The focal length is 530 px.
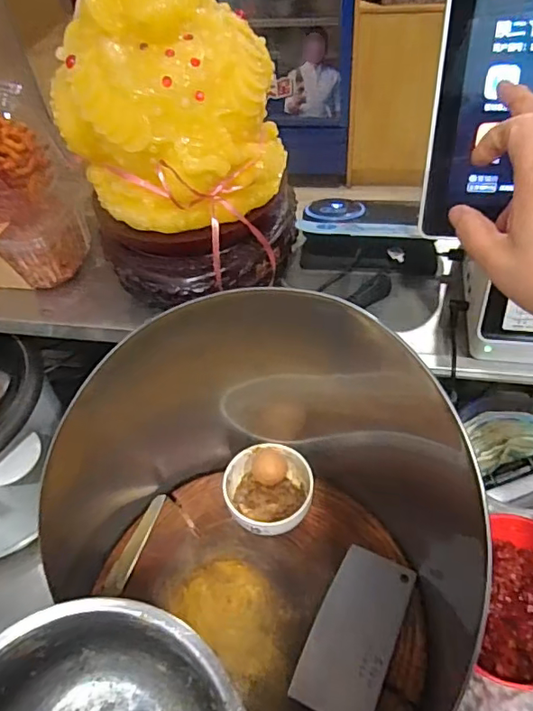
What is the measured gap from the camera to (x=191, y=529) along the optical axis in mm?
649

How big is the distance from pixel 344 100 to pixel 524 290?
221.1 cm

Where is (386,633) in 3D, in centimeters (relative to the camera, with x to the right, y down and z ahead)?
(12.5, 29.1, 55.6)

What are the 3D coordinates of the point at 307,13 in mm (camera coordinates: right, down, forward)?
(173, -1427, 2207)

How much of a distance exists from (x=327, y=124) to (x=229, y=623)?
2218 mm

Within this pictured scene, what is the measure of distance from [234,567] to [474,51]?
21.80 inches

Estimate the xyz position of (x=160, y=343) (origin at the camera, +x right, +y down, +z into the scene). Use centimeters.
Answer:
(-10.4, -1.2, 52.5)

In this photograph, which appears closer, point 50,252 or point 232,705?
point 232,705

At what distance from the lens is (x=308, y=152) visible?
8.031ft

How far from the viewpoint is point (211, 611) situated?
1.941ft

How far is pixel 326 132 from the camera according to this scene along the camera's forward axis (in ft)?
7.75

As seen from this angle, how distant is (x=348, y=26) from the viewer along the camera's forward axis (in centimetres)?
207.4

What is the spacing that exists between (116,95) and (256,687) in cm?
56.5

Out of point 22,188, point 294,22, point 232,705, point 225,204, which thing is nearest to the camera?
point 232,705

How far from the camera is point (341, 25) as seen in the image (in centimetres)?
208.4

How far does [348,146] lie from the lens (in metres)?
2.35

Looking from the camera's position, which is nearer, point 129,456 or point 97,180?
point 97,180

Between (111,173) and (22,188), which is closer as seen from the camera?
(111,173)

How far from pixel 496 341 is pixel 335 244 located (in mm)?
217

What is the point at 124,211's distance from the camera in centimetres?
49.1

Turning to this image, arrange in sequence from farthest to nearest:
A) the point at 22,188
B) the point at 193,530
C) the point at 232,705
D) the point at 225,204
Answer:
the point at 193,530, the point at 22,188, the point at 225,204, the point at 232,705

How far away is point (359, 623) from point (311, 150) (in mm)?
2243

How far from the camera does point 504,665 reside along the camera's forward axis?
0.54 metres
